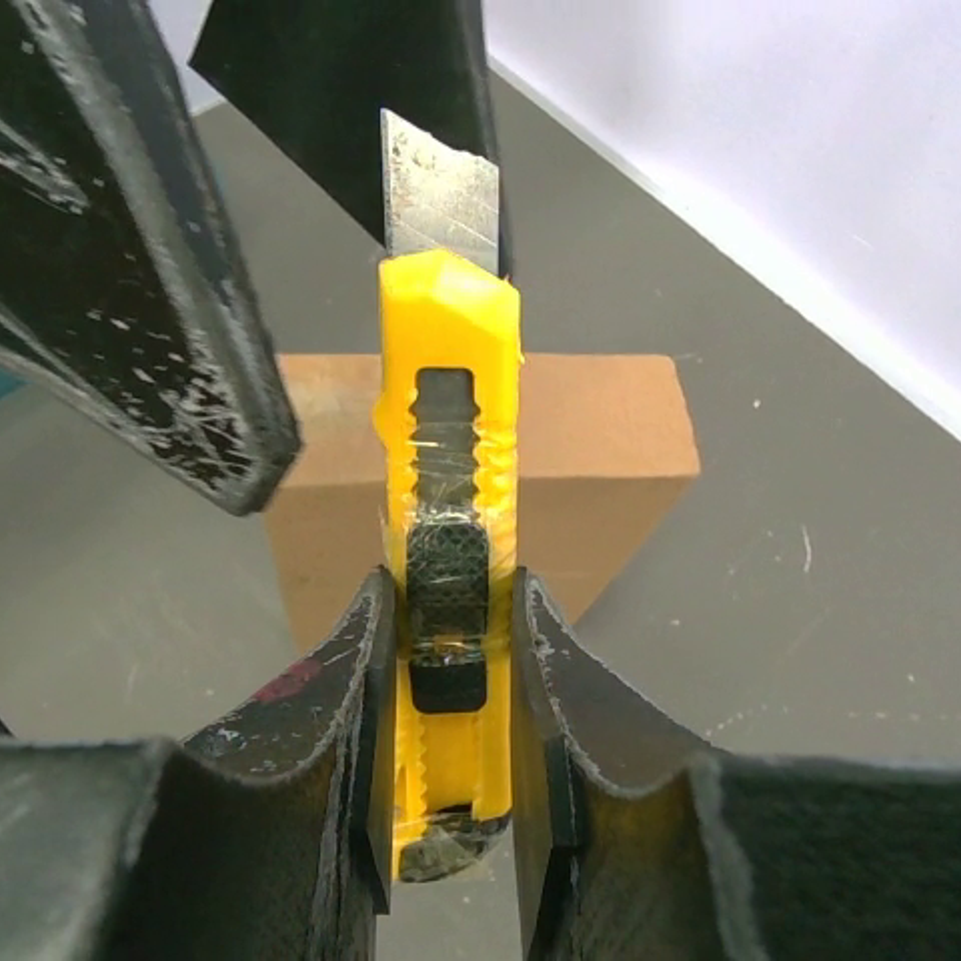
how wide the yellow utility knife is?
=> 22 mm
how long is the thing, the yellow utility knife
=> 142 mm
Estimate depth: the box at 607,435.
=> 331 mm
